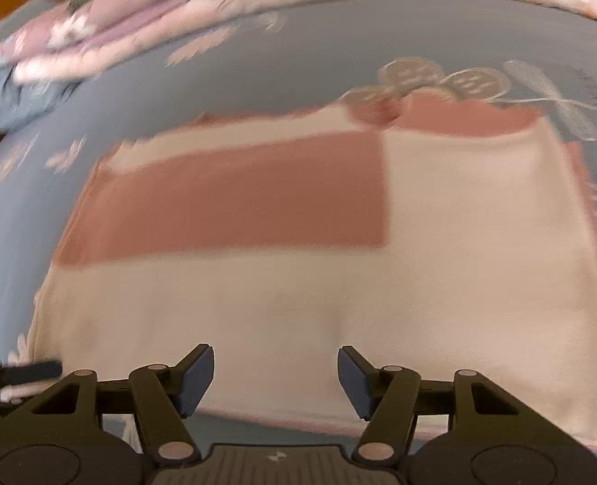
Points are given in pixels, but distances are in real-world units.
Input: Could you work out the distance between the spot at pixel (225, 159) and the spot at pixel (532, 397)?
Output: 28.5cm.
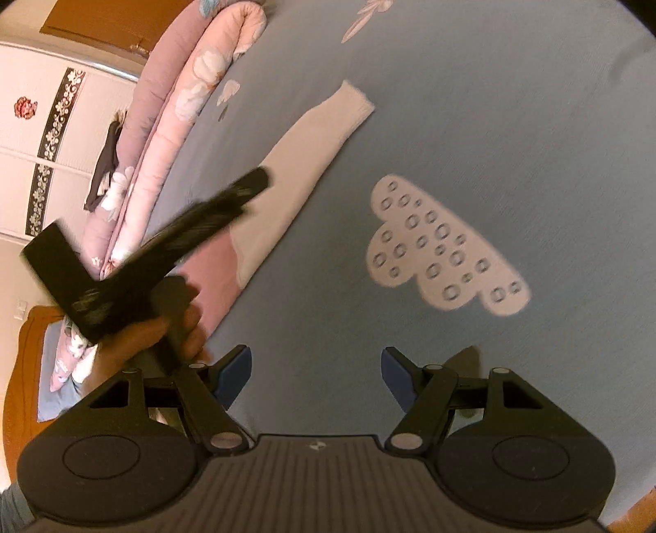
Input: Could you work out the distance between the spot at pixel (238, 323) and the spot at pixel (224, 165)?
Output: 27.3cm.
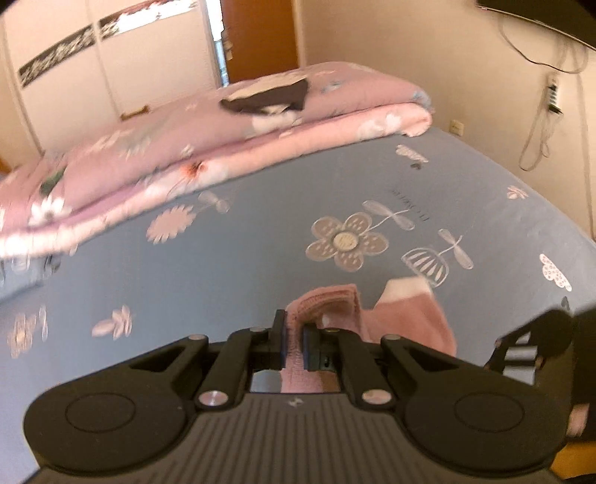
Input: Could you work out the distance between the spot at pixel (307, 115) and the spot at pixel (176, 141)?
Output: 41.0cm.
